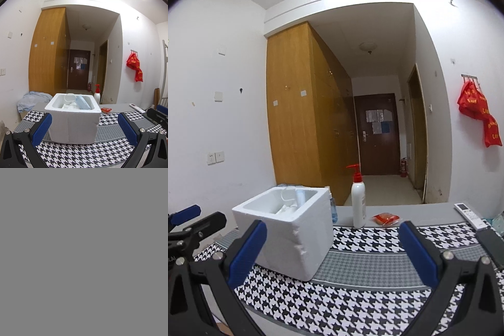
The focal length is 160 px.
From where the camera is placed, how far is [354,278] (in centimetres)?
27.4

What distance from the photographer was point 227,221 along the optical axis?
1073mm

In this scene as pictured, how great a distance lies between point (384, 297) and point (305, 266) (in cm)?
16.6

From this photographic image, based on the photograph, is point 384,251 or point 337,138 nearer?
point 384,251

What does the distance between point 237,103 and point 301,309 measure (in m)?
1.59

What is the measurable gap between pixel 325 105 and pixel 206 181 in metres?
1.52

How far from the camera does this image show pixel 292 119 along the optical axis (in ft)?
5.16

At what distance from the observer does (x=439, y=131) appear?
1.37 meters

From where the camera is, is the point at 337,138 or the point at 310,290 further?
the point at 337,138

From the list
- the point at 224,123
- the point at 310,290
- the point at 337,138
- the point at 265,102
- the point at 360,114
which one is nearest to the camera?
the point at 310,290

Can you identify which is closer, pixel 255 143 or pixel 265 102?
pixel 255 143

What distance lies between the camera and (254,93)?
141.0cm

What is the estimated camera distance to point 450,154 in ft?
3.73

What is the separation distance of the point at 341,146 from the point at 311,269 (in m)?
2.22

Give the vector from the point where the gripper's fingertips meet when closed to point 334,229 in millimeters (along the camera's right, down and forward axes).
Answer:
(-2, 155, 357)

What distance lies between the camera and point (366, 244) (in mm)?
390

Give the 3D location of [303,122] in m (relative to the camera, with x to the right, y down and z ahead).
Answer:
(-0.321, -0.463, 1.544)

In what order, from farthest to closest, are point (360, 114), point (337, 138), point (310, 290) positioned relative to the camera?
point (360, 114) > point (337, 138) > point (310, 290)

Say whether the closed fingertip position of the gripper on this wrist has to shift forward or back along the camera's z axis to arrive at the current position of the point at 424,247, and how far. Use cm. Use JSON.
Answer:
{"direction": "back", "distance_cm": 5.5}

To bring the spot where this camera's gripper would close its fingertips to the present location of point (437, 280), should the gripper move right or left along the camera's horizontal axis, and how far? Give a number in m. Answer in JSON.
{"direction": "right", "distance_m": 0.053}

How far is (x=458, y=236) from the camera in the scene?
0.33 m

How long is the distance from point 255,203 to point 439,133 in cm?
172.0

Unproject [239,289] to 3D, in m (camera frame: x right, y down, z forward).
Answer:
(-0.214, 0.268, 0.222)

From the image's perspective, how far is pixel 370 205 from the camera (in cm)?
231.7

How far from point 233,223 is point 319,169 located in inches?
39.35

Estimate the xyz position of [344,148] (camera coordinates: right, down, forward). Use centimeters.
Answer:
(14.9, -33.0, 263.1)

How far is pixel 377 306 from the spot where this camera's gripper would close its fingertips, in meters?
0.23
